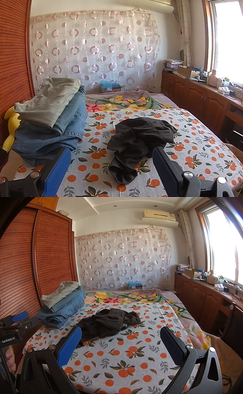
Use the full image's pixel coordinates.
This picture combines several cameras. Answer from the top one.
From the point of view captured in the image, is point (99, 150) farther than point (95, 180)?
Yes

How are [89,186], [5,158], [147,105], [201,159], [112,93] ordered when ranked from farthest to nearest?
[112,93] → [147,105] → [5,158] → [201,159] → [89,186]

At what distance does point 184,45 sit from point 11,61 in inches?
94.00

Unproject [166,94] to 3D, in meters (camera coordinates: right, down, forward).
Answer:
(0.786, -0.092, 2.204)

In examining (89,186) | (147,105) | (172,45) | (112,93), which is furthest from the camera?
(172,45)

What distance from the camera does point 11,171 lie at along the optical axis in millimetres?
356

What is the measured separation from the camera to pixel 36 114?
0.745ft

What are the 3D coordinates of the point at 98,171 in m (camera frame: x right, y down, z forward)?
(-0.048, 0.156, 0.242)

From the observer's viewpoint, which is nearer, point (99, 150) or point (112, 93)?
point (99, 150)

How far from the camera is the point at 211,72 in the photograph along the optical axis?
5.196 feet

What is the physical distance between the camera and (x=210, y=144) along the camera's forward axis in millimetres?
333

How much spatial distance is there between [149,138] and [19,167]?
337mm

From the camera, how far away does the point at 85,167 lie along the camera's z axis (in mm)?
250

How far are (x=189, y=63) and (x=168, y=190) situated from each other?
2324mm

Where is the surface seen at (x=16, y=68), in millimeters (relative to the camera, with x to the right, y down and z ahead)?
(-802, -281, 746)

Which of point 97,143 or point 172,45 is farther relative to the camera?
point 172,45

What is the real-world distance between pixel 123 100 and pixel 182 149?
1.007m

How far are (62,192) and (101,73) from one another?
1.953 meters

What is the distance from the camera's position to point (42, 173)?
6.2cm

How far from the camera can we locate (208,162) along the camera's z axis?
260 millimetres

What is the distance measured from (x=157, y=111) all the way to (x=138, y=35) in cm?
181.4

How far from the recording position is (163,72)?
2244mm

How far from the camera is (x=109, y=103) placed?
1187 millimetres
